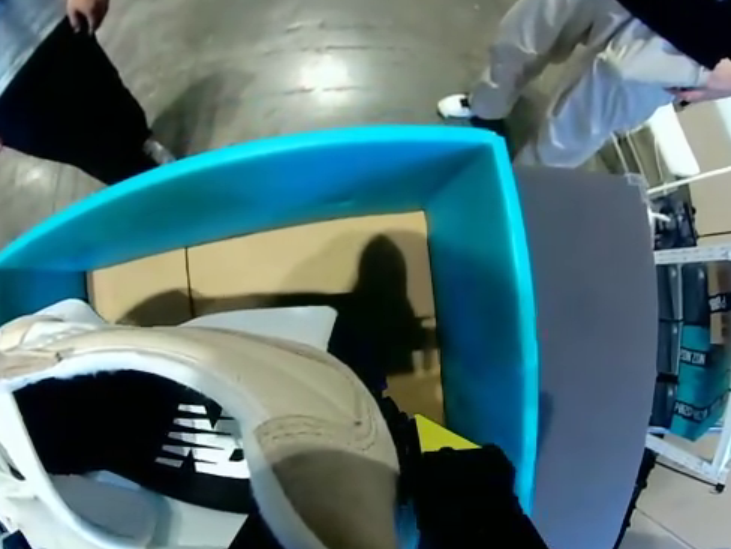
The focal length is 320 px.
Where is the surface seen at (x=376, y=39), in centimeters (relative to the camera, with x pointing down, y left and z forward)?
(-106.0, -2.6, 113.3)

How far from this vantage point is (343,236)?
25.8cm

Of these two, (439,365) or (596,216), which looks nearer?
(439,365)

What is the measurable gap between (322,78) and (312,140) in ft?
4.061

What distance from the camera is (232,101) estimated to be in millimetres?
1072

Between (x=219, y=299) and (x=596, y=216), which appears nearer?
(x=219, y=299)

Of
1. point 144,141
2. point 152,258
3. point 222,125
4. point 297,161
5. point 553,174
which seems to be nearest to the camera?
point 297,161

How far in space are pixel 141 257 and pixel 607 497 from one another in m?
0.647

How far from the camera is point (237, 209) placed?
0.184m

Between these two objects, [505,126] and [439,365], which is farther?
[505,126]

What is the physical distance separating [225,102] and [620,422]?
4.939 feet

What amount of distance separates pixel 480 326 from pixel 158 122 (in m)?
1.498

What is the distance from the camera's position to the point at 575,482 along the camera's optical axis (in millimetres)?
261

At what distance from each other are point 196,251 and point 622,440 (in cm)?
54.1

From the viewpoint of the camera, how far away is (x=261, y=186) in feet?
0.513

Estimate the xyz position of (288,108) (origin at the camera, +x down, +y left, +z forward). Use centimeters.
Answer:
(-64.6, 30.7, 108.3)

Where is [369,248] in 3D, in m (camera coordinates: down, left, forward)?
(-0.022, -0.003, 0.258)

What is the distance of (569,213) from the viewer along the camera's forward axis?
280 millimetres

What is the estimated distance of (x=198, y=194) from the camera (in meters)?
0.146

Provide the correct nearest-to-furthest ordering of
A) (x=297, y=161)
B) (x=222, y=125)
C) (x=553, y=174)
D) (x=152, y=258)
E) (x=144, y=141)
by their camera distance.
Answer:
(x=297, y=161) → (x=152, y=258) → (x=553, y=174) → (x=144, y=141) → (x=222, y=125)

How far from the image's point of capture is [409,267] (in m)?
0.259

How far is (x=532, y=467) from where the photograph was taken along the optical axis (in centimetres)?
12.1

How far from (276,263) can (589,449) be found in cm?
40.4
